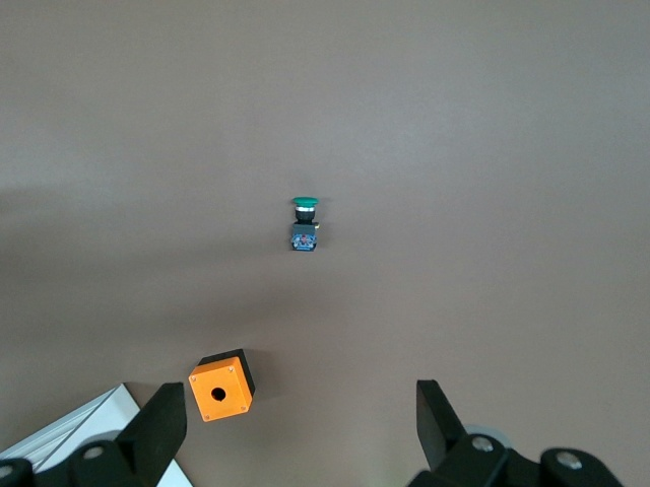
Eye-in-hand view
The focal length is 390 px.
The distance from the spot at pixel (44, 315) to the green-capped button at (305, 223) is 0.459 metres.
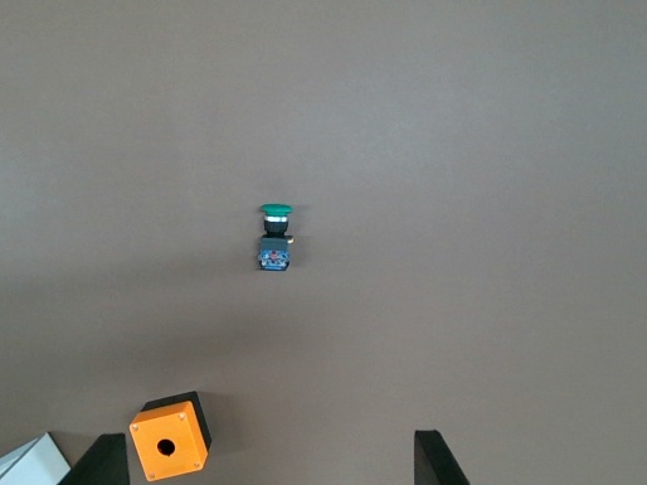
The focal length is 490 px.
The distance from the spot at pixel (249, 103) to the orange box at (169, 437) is 0.416 metres.
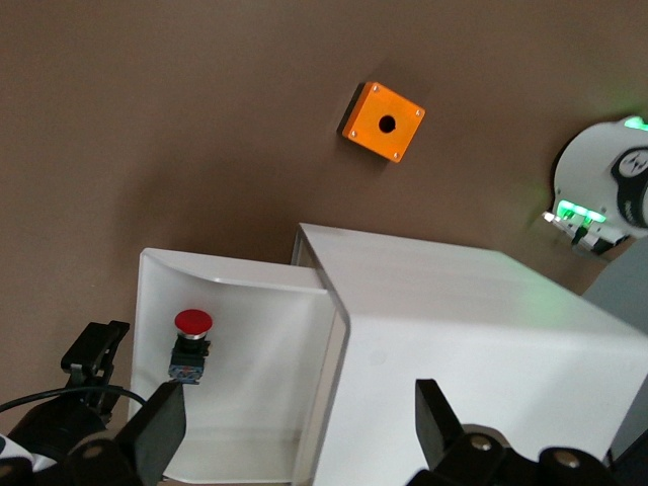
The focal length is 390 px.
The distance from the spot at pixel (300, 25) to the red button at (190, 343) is 0.397 metres.
